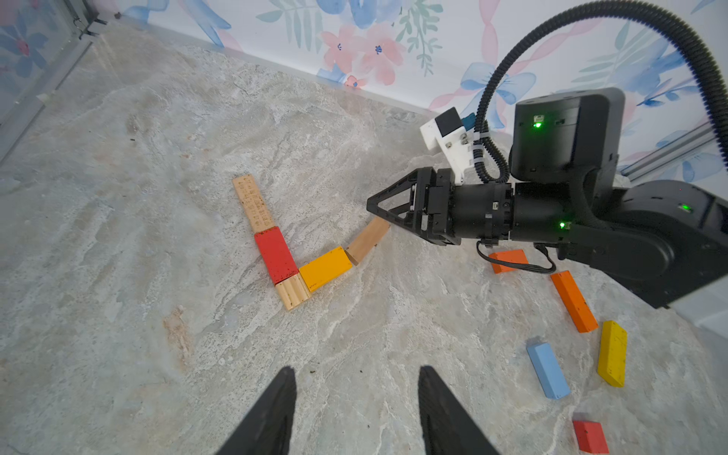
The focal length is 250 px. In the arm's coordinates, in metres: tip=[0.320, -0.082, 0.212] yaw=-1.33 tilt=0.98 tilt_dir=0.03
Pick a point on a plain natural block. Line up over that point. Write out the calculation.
Plain natural block: at (368, 240)
Going straight down, the gripper lands at: (302, 374)
Gap right in the image ≈ 0.070 m
Gap up in the image ≈ 0.147 m
Image right, in the arm's axes = (cos(yaw), sin(yaw)) = (cos(-1.33), sin(-1.33)) = (0.238, -0.971)
Image up, in the arm's axes = (-sin(yaw), cos(yaw)) = (0.971, 0.238)
Move = gap right × image right + gap up × image up = 0.070 × (0.238, -0.971) + 0.147 × (0.971, 0.238) = (0.159, -0.033) m
Goal = tip + move = (0.320, -0.082) + (0.159, -0.033) = (0.479, -0.115) m
Length of the move = √(0.159² + (-0.033)²) = 0.162 m
Lined up to begin with (within 0.02 m)? 0.162 ≥ 0.02, so no
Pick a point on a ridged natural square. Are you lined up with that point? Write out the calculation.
Ridged natural square: at (294, 292)
Going straight down, the gripper lands at: (302, 374)
Gap right in the image ≈ -0.019 m
Gap up in the image ≈ 0.076 m
Image right, in the arm's axes = (cos(yaw), sin(yaw)) = (cos(-1.33), sin(-1.33)) = (0.238, -0.971)
Image up, in the arm's axes = (-sin(yaw), cos(yaw)) = (0.971, 0.238)
Move = gap right × image right + gap up × image up = -0.019 × (0.238, -0.971) + 0.076 × (0.971, 0.238) = (0.069, 0.037) m
Goal = tip + move = (0.320, -0.082) + (0.069, 0.037) = (0.389, -0.045) m
Length of the move = √(0.069² + 0.037²) = 0.078 m
Lined up (within 0.02 m)? 0.078 ≥ 0.02, so no
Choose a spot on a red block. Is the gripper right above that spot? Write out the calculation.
Red block: at (276, 256)
Going straight down, the gripper lands at: (302, 374)
Gap right in the image ≈ -0.042 m
Gap up in the image ≈ 0.112 m
Image right, in the arm's axes = (cos(yaw), sin(yaw)) = (cos(-1.33), sin(-1.33)) = (0.238, -0.971)
Image up, in the arm's axes = (-sin(yaw), cos(yaw)) = (0.971, 0.238)
Move = gap right × image right + gap up × image up = -0.042 × (0.238, -0.971) + 0.112 × (0.971, 0.238) = (0.099, 0.067) m
Goal = tip + move = (0.320, -0.082) + (0.099, 0.067) = (0.419, -0.015) m
Length of the move = √(0.099² + 0.067²) = 0.120 m
Lined up (within 0.02 m)? 0.120 ≥ 0.02, so no
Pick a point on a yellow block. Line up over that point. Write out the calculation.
Yellow block: at (325, 268)
Going straight down, the gripper lands at: (302, 374)
Gap right in the image ≈ 0.016 m
Gap up in the image ≈ 0.105 m
Image right, in the arm's axes = (cos(yaw), sin(yaw)) = (cos(-1.33), sin(-1.33)) = (0.238, -0.971)
Image up, in the arm's axes = (-sin(yaw), cos(yaw)) = (0.971, 0.238)
Move = gap right × image right + gap up × image up = 0.016 × (0.238, -0.971) + 0.105 × (0.971, 0.238) = (0.106, 0.009) m
Goal = tip + move = (0.320, -0.082) + (0.106, 0.009) = (0.426, -0.073) m
Length of the move = √(0.106² + 0.009²) = 0.106 m
Lined up to begin with (within 0.02 m)? 0.106 ≥ 0.02, so no
